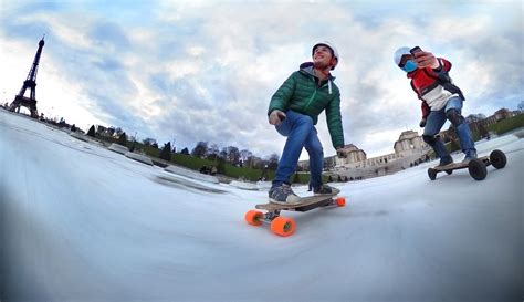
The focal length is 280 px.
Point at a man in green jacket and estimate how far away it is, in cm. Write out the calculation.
Location: (304, 120)
Endpoints: (291, 202), (322, 42)
Span in the image = sqrt((322 - 291)^2 + (202 - 42)^2) = 163 px
Real span ≈ 148.3 cm
Depth = focal length * real span / span in the image = 280 * 148.3 / 163 = 254.7 cm
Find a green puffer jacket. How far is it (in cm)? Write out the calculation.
Location: (311, 100)
Endpoints: (285, 80), (343, 133)
Span in the image = sqrt((343 - 285)^2 + (133 - 80)^2) = 79 px
Real span ≈ 71.8 cm
Depth = focal length * real span / span in the image = 280 * 71.8 / 79 = 254.5 cm
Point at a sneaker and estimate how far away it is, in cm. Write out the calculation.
Location: (283, 195)
Endpoints: (269, 193), (300, 198)
Span in the image = sqrt((300 - 269)^2 + (198 - 193)^2) = 31 px
Real span ≈ 25.9 cm
Depth = focal length * real span / span in the image = 280 * 25.9 / 31 = 233.9 cm
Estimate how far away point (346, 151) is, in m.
2.57
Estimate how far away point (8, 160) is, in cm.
175.6
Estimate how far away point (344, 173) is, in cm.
260.7
